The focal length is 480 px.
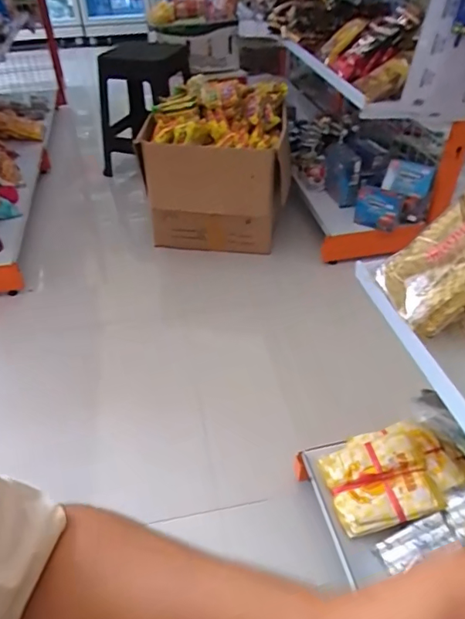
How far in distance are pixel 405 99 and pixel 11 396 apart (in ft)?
4.811

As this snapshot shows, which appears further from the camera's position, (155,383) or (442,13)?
(155,383)

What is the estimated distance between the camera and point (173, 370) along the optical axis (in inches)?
61.96

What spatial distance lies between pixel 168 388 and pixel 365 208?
0.849m

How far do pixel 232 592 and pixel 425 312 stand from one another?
0.362 meters

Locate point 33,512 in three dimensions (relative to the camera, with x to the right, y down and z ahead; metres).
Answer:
(-0.122, 0.125, 0.295)

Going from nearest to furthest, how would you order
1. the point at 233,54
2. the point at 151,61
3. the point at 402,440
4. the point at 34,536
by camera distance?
the point at 34,536, the point at 402,440, the point at 151,61, the point at 233,54

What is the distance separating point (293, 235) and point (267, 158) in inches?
11.51

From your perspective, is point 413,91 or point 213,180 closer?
point 413,91

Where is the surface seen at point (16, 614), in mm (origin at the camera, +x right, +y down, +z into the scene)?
(-119, 168, 263)

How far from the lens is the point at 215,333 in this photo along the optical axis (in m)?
1.567

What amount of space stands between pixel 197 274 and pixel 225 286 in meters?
0.136

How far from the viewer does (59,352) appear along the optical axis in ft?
4.991

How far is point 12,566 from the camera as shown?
0.260m

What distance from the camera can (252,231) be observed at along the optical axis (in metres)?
1.532

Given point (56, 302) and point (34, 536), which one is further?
point (56, 302)

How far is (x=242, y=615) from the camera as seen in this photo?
23.2cm

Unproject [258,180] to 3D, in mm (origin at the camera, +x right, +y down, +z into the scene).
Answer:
(76, -379, 1402)

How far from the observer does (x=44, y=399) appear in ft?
5.074

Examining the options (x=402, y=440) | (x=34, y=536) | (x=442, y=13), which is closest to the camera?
(x=34, y=536)

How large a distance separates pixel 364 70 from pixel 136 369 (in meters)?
1.149

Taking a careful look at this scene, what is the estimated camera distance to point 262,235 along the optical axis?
153.8 cm

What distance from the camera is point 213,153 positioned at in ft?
4.550
